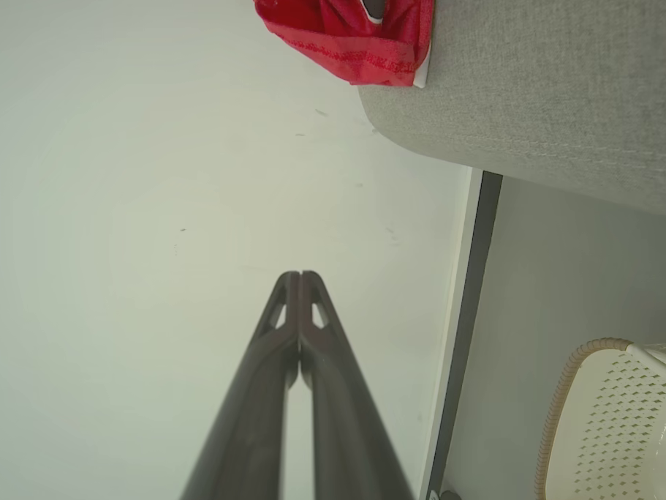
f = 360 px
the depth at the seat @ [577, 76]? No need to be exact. About 6 inches.
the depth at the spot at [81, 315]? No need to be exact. About 25 inches.
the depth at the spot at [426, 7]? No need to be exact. About 9 inches.
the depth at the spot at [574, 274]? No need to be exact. About 22 inches.
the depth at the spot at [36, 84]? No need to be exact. About 19 inches.
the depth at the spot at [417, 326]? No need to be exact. About 31 inches.
